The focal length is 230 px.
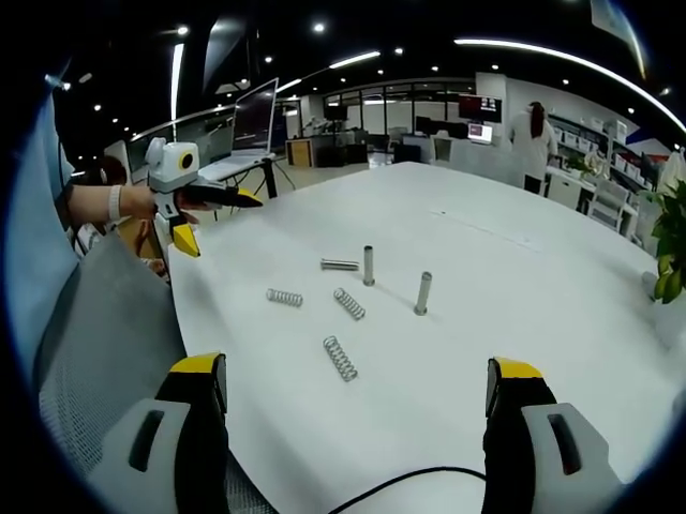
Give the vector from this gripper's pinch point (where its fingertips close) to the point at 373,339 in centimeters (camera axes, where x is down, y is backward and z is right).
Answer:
(2.5, -11.5, 1.9)

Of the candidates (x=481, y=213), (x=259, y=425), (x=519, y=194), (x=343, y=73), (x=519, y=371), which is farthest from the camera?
(x=343, y=73)

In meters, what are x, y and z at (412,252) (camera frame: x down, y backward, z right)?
(-0.017, -0.386, 0.103)

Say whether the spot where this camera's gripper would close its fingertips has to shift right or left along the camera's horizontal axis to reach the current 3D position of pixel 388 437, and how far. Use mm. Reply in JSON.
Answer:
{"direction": "right", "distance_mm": 26}

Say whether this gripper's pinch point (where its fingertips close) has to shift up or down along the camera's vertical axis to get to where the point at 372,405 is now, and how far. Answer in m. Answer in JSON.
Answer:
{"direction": "down", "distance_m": 0.069}

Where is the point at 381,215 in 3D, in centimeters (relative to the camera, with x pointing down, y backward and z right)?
(-10.8, -52.1, 6.7)

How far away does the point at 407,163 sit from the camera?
111.2cm

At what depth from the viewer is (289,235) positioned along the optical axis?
1.520 feet

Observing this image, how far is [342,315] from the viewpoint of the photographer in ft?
0.899

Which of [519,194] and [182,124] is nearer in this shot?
[519,194]

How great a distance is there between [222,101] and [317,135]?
292.7 centimetres

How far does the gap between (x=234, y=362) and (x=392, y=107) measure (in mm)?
6182

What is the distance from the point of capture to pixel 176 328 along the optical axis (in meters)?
0.277

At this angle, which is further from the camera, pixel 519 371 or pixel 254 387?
pixel 254 387

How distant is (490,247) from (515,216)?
0.252m

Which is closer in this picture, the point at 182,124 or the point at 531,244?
the point at 531,244

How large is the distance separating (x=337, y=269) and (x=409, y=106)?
19.492 ft

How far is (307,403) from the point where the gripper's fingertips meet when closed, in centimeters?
10.0

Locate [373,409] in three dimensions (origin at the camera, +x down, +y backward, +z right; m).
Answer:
(0.133, -0.173, 0.019)

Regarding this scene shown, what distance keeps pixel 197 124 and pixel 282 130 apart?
234.1 centimetres

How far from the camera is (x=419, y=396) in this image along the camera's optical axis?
0.588ft

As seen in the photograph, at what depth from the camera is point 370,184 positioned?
75.6 centimetres

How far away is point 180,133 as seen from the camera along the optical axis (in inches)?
147.63

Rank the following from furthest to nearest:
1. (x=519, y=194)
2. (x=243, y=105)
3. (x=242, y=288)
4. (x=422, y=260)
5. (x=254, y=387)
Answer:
(x=519, y=194), (x=243, y=105), (x=422, y=260), (x=242, y=288), (x=254, y=387)

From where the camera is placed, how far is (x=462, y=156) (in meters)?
1.044

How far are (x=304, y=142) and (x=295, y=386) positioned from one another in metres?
5.180

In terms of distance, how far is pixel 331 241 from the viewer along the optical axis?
1.413 ft
